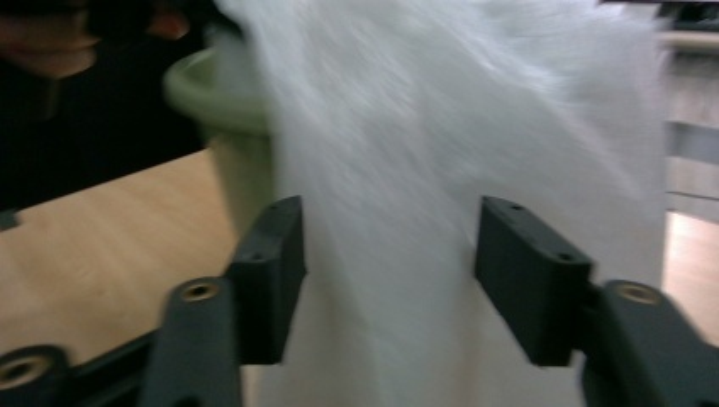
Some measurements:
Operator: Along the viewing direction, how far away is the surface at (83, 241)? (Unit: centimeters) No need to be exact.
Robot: I'd estimate 39 centimeters.
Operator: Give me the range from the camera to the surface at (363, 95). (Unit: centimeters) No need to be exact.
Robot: 12 centimeters from the camera.
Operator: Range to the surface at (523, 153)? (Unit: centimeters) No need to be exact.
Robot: 12 centimeters from the camera.
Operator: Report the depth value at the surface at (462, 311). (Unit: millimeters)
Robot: Around 112 millimeters.
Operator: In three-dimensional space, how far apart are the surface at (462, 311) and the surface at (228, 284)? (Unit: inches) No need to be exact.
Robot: They're about 3 inches apart.
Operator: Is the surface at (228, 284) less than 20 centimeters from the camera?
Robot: yes
